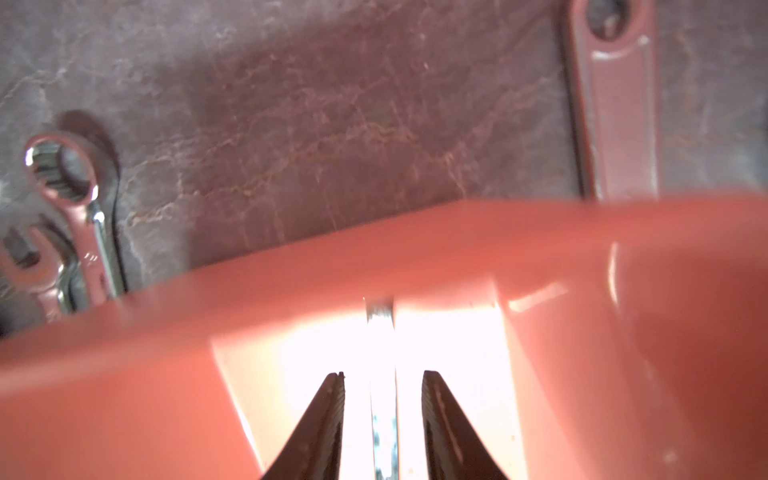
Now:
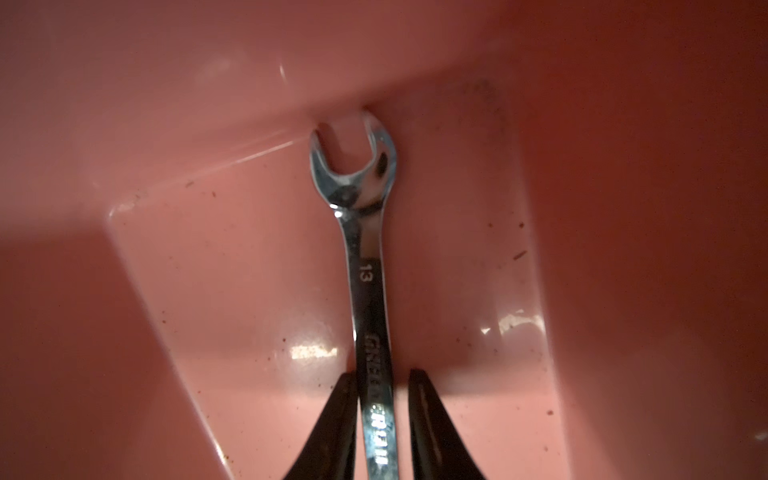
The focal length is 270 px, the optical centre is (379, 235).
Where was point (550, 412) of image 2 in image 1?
[509, 434]
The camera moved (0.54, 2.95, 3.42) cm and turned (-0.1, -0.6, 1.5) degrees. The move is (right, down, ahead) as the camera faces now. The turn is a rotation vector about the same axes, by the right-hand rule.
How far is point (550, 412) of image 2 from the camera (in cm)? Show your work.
Same point in image 1: (509, 434)
Lens distortion: small, but non-square pixels can throw off triangulation
Depth by eye: about 10.0 cm
